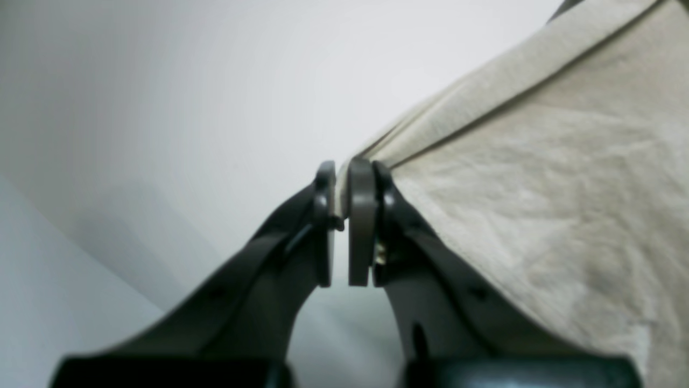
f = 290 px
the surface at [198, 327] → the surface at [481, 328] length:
5.1 centimetres
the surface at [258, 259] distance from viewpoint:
7.0 centimetres
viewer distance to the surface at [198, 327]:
5.2 centimetres
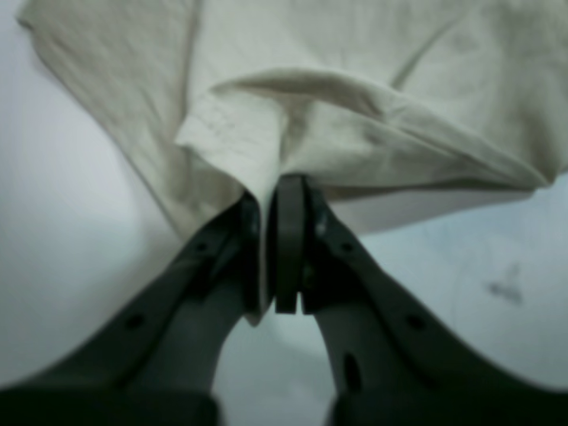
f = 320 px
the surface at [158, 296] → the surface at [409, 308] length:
5.3 centimetres
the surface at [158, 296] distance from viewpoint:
6.8 centimetres
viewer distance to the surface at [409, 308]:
6.6 centimetres
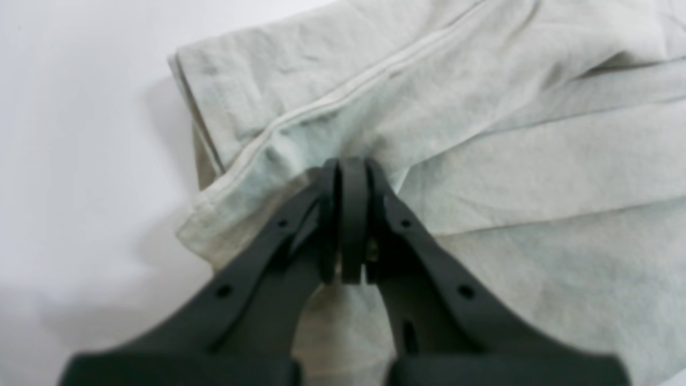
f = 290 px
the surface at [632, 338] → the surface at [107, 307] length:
23.1 centimetres
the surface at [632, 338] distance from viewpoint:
12.3 centimetres
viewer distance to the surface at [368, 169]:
10.5 centimetres
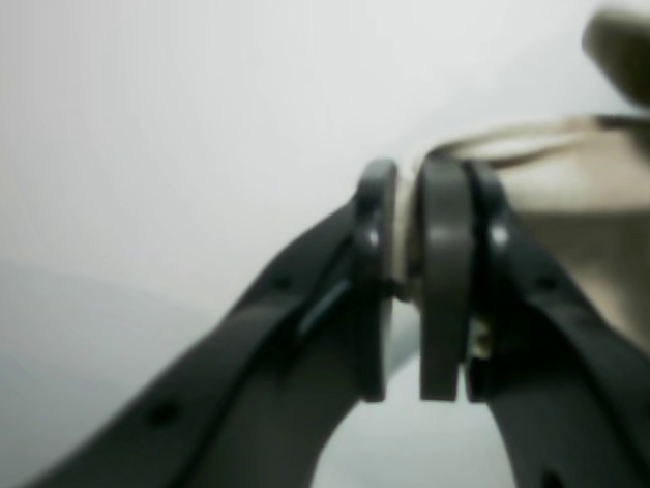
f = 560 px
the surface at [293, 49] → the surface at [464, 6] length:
16.7 centimetres
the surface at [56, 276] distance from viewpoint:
59.9 centimetres
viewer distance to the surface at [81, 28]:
50.6 centimetres
